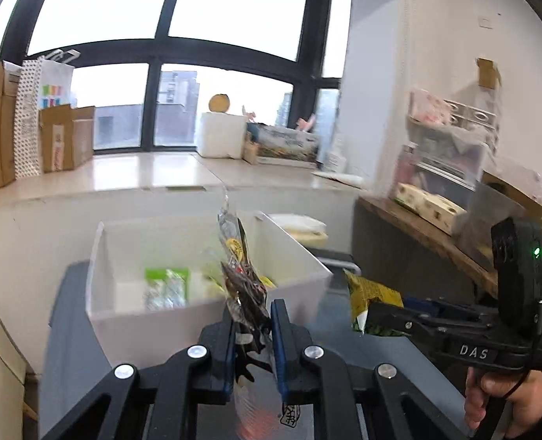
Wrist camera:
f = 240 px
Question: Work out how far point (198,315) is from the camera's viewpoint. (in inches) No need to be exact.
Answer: 8 inches

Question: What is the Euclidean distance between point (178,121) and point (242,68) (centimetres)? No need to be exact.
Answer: 38 centimetres

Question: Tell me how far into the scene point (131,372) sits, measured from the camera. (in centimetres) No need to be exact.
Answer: 5 centimetres

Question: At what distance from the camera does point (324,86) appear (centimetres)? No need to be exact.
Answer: 103 centimetres

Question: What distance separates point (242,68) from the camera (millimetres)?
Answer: 937 millimetres

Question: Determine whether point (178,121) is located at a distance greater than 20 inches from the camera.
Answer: yes

